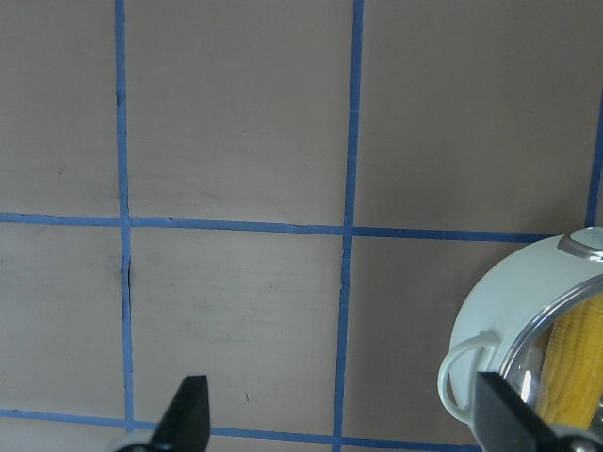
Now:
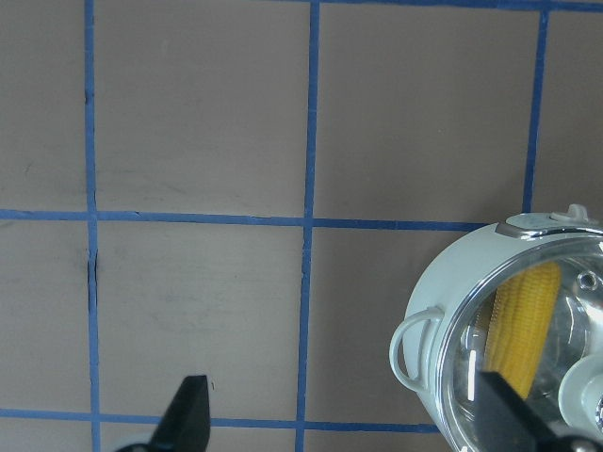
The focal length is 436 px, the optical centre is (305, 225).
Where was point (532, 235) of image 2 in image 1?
[602, 257]
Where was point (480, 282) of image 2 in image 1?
[546, 309]
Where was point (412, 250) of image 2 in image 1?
[460, 261]
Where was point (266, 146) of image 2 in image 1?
[304, 150]
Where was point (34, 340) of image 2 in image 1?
[69, 346]
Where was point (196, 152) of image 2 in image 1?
[230, 156]
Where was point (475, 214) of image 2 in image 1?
[532, 224]
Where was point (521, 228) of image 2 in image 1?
[590, 247]
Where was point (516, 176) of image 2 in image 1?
[580, 183]
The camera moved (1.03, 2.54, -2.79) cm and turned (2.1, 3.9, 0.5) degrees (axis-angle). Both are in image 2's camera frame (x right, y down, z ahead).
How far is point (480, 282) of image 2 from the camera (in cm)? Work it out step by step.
Same point in image 1: (546, 309)
Lens distortion: small
With the camera's turn undone = (546, 309) rotated by (-2.1, -3.9, -0.5) degrees = (511, 321)
Disparity in y = 321 - 282 = 39 px
Pixels from centre = 321 - 225 = 96 px
Depth = (focal length * move down - pixels from centre * move ahead) / disparity = (436 * 2.54 - 96 * (-2.79)) / 39 = (1107.44 - (-267.84)) / 39 = 1375.28 / 39 = 35.3 cm
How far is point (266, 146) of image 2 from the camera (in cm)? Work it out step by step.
Same point in image 1: (304, 150)
Lens distortion: small
With the camera's turn undone = (304, 150) rotated by (-2.1, -3.9, -0.5) degrees = (274, 166)
Disparity in y = 166 - 146 = 20 px
Pixels from centre = 166 - 225 = -59 px
Depth = (focal length * move down - pixels from centre * move ahead) / disparity = (436 * 2.54 - (-59) * (-2.79)) / 20 = (1107.44 - 164.61) / 20 = 942.83 / 20 = 47.1 cm
